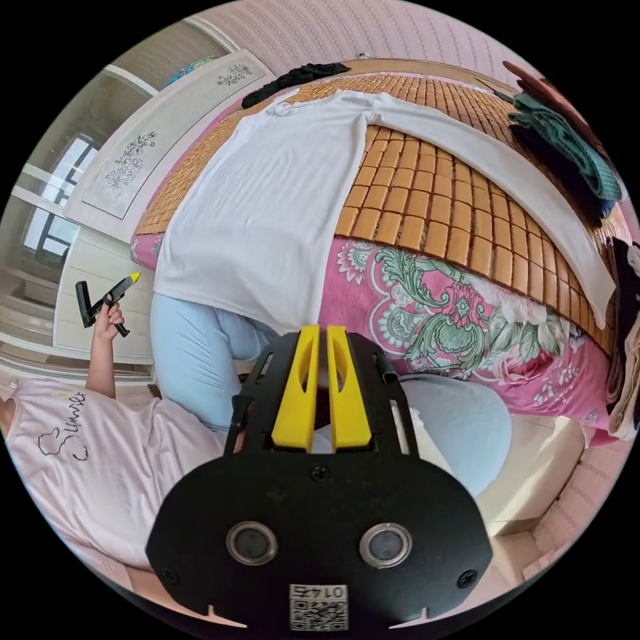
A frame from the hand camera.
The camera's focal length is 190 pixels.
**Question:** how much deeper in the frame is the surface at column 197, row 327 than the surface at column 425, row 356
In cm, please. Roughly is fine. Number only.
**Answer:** 19

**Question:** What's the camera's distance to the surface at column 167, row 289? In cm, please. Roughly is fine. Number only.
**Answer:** 37

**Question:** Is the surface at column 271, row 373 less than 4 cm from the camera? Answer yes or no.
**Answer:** no

